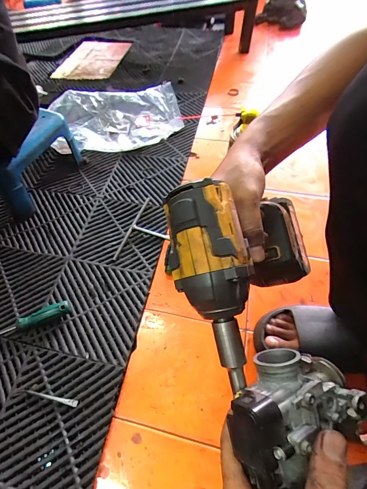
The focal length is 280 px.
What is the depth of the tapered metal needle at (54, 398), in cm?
47.5
